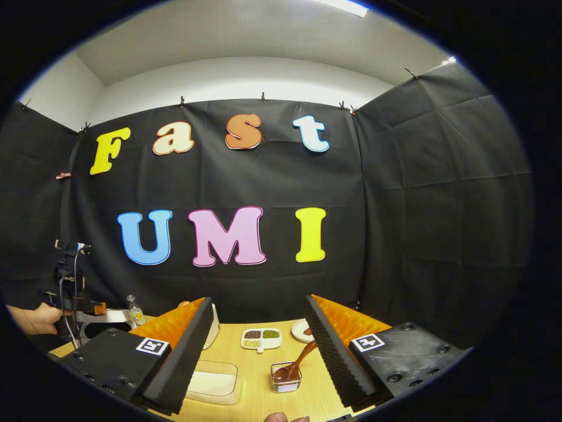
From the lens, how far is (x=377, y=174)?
3.218 ft

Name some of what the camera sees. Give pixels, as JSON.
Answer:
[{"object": "wooden table", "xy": [256, 398]}, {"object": "single wooden spoon", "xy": [305, 353]}]

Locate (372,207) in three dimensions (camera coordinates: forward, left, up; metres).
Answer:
(1.019, -0.539, 0.024)

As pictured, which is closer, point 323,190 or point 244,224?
point 244,224

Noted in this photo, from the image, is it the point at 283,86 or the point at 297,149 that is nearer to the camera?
the point at 297,149

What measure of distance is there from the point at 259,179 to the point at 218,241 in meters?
0.398

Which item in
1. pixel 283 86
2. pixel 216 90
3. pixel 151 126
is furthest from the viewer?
pixel 283 86

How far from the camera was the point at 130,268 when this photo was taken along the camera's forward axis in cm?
71.5

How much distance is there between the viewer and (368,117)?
1.018m

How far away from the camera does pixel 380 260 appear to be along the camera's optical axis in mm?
912

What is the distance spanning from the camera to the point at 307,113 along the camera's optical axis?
1.077 m

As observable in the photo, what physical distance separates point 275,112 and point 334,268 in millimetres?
1086

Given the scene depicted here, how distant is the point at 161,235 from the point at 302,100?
1.357m

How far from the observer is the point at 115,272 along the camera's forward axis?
661mm

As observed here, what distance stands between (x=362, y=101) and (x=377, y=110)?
0.553 meters

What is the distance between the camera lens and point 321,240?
95.3 centimetres

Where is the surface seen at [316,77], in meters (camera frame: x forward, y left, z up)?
(1.336, -0.394, 1.426)

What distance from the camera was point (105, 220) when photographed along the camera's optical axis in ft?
2.207
